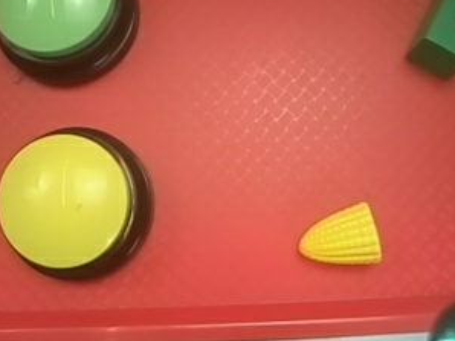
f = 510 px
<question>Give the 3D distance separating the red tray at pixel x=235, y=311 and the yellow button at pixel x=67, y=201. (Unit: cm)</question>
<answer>around 11.1 cm</answer>
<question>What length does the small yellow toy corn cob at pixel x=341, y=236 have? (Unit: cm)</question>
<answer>around 4.5 cm</answer>
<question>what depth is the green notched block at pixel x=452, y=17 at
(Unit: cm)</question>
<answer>around 28.0 cm</answer>
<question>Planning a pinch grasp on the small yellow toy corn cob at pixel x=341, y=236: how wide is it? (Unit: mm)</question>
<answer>around 30 mm</answer>
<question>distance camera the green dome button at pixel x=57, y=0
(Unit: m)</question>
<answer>around 0.273 m</answer>
